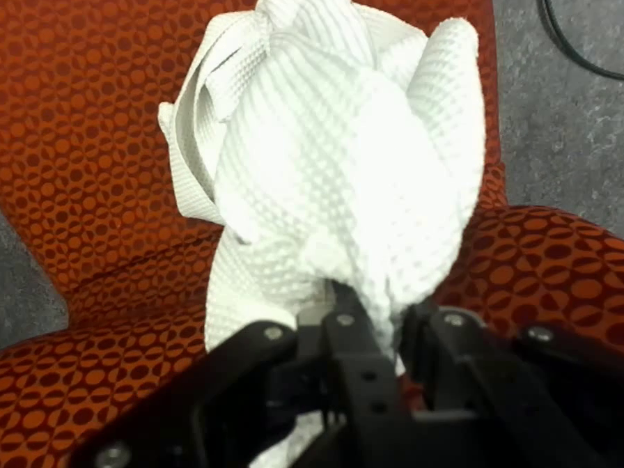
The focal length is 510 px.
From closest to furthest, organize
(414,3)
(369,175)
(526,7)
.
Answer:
1. (369,175)
2. (414,3)
3. (526,7)

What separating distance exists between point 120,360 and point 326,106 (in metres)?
0.239

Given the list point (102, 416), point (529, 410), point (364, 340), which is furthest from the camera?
point (102, 416)

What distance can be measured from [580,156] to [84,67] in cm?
90.8

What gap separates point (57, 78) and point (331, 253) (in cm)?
40.5

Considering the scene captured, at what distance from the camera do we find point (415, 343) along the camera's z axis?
0.460 feet

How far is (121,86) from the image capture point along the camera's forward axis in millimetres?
462

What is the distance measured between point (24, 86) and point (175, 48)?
0.139m

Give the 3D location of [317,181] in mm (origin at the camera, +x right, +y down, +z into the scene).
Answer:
(1, -15, 150)

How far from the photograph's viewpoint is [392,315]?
0.484ft

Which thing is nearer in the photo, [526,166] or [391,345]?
[391,345]

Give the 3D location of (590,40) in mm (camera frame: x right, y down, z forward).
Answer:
(485, -338, 933)

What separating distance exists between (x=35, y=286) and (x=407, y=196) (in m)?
1.143

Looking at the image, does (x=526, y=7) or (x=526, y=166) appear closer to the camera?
(x=526, y=7)

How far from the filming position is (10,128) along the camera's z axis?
445 millimetres

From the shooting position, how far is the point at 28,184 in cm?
46.5

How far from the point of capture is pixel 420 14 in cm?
45.2

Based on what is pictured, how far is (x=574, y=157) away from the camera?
1.012 metres

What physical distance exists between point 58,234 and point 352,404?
0.476m

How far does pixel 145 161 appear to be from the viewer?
19.15 inches

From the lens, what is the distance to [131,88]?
465 millimetres

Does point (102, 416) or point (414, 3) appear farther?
point (414, 3)

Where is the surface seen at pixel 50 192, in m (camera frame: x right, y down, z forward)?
(-0.250, -0.040, 0.472)
